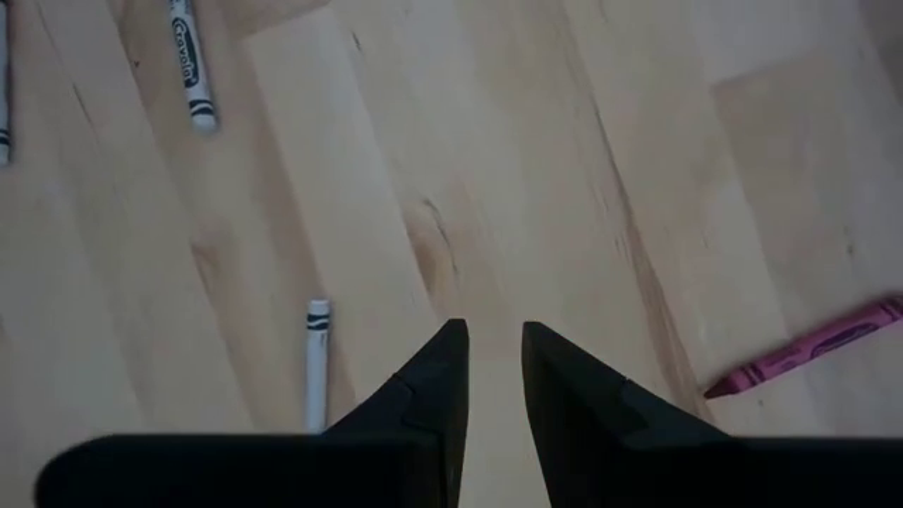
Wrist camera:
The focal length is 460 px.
- When pixel columns are numbered from the right, which object has the smaller column index, the magenta crayon @ <810, 346> or the pale grey crayon @ <318, 359>?
= the magenta crayon
- Is a leftward move in the image the correct choice for getting from the magenta crayon @ <810, 346> to the pale grey crayon @ <318, 359>?
= yes
